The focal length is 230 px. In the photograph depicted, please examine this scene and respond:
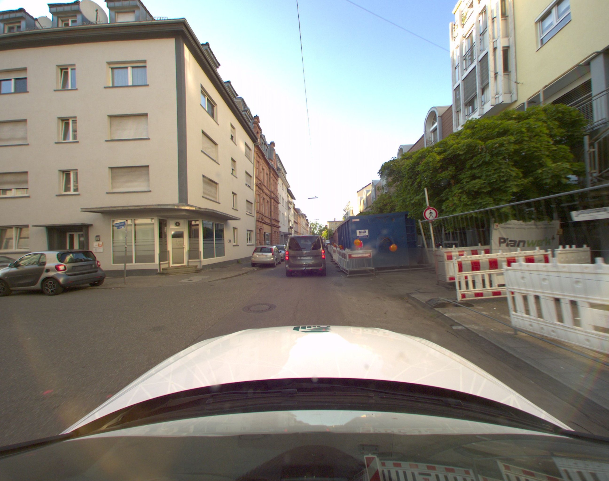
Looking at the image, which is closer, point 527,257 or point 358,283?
point 527,257

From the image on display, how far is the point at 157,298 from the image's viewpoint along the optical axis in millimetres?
6623

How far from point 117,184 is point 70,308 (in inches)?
344

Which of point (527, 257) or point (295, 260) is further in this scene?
point (295, 260)

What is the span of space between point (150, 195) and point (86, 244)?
4.11 m

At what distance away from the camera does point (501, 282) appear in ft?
11.0

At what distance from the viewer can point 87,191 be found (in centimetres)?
1185

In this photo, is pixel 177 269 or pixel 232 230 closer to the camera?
pixel 177 269

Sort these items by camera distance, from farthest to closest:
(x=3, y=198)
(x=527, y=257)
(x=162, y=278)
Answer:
1. (x=3, y=198)
2. (x=162, y=278)
3. (x=527, y=257)

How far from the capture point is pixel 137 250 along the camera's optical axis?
11.9 metres

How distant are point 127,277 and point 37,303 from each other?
5.01m

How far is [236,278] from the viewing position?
10425 mm

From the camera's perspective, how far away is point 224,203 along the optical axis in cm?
1658

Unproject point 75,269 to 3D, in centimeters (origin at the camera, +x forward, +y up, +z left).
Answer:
(833, -108, 852)

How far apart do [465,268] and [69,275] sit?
1242 centimetres

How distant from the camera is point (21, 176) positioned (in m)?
12.2

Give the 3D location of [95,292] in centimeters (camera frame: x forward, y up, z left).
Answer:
(811, -186, 758)

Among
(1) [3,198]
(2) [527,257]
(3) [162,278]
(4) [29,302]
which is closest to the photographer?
(2) [527,257]

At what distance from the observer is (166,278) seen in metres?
10.7

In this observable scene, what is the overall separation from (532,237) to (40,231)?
21444 millimetres

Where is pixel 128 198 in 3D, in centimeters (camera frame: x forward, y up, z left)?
(1178, 206, 933)

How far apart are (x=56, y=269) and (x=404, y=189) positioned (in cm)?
1280

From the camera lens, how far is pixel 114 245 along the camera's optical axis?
11853 mm
